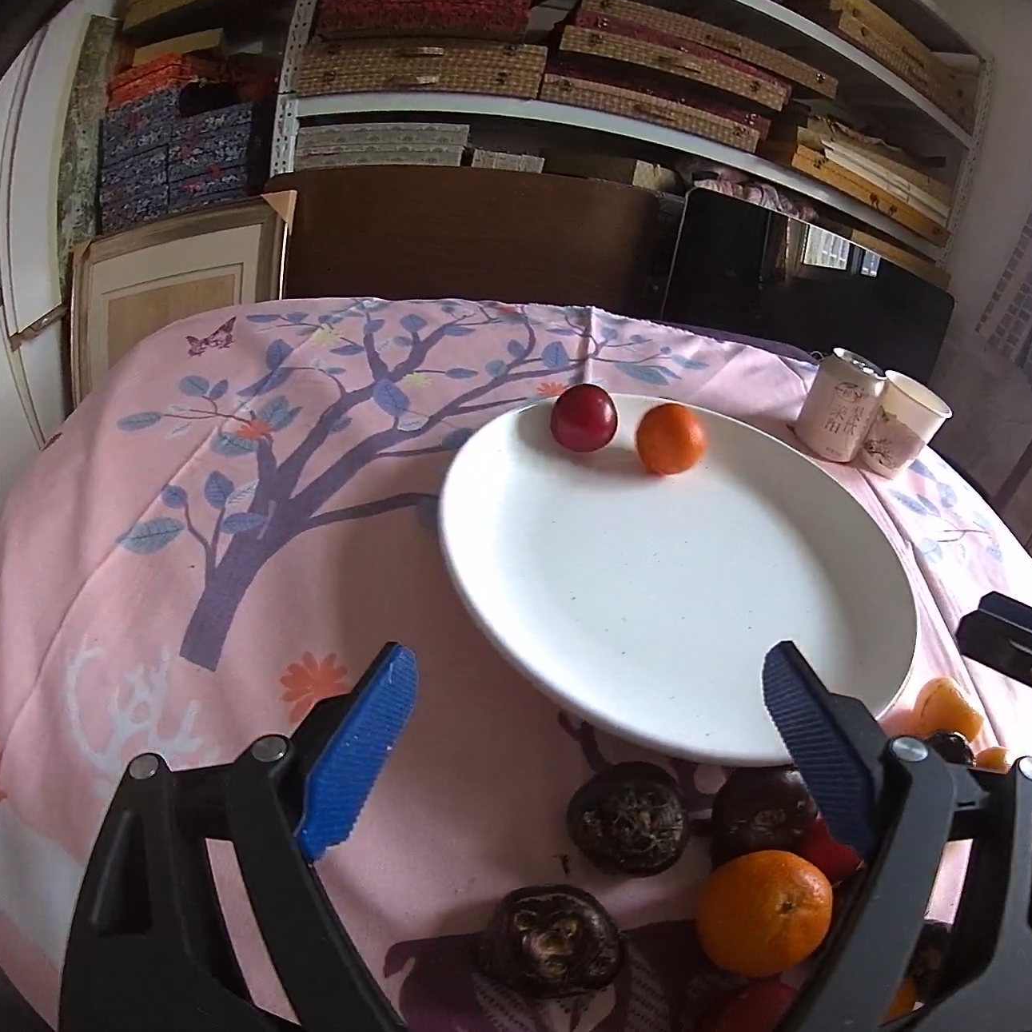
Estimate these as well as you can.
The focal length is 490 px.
Input: Suppose the image is cut down the middle and the two halves trade places. Would the part of the white plate located at 675,599 then sit in the right-hand half?
Output: no
Input: Suppose the white plate located at 675,599 and a cup placed at the exact middle of the image trade positions. Which way does the white plate located at 675,599 travel, left or right?
Output: left
